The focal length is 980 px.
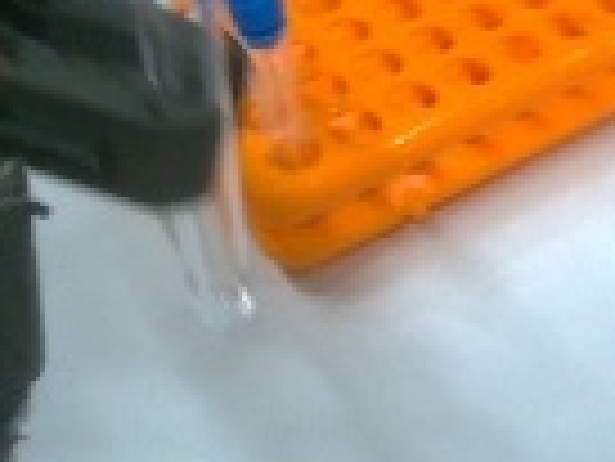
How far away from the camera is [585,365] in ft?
0.998

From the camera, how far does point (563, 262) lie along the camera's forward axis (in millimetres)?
331

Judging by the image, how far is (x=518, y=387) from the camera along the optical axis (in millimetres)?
303

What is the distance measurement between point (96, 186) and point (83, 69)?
0.070ft

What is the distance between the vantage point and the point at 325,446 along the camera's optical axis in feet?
0.984

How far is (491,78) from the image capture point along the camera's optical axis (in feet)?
1.076

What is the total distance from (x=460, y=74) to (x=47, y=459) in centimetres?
18.4

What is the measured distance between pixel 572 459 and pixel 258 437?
9.4 centimetres

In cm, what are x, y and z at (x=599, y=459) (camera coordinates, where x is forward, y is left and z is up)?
(28.3, -8.5, -6.6)

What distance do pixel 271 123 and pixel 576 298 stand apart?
0.116m

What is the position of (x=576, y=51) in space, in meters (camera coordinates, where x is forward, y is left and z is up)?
(0.331, -0.094, 0.063)

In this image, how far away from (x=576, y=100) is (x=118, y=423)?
195 mm

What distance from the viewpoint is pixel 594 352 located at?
30.6 centimetres

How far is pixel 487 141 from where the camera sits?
344 mm

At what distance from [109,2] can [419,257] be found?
0.176m

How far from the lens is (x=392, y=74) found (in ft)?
1.110

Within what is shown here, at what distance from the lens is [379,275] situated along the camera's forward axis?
339mm

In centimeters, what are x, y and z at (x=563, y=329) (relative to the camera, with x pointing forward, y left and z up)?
(31.3, -8.3, -3.2)
